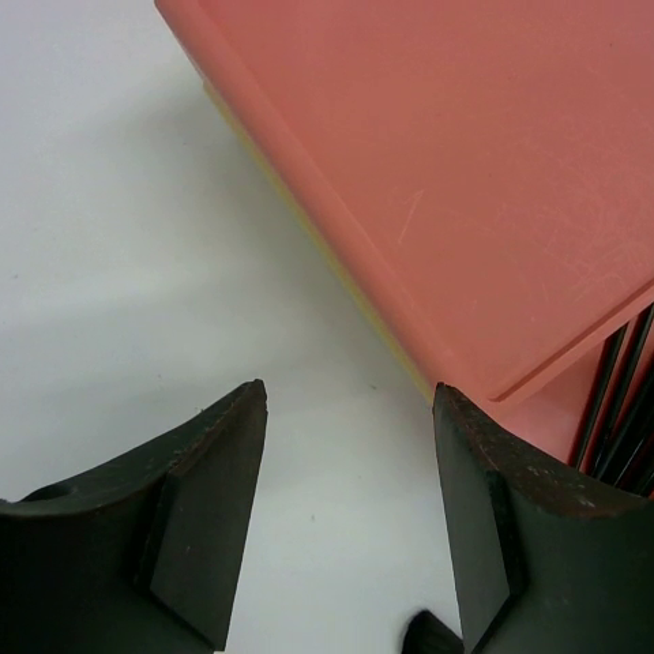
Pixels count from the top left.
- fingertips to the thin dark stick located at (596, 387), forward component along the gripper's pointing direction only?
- Approximately 7.3 cm
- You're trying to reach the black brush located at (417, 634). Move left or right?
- Right
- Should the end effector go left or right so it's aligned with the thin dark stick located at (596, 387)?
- Right
